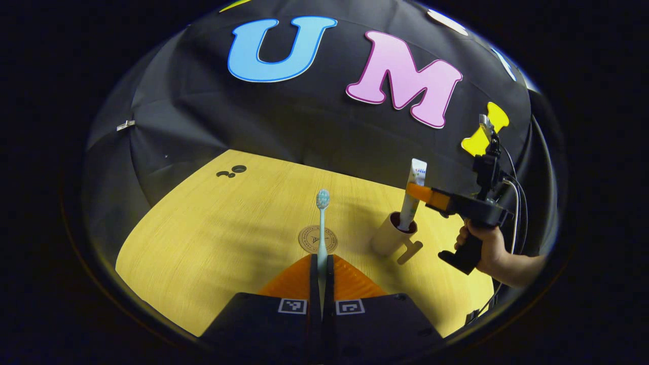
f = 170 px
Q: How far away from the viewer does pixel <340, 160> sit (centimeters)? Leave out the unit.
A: 56.8
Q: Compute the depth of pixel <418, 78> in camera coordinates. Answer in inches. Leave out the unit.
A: 12.7
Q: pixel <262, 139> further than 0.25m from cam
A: Yep
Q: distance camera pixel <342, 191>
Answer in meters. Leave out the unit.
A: 0.539
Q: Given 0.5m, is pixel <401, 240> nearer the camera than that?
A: Yep
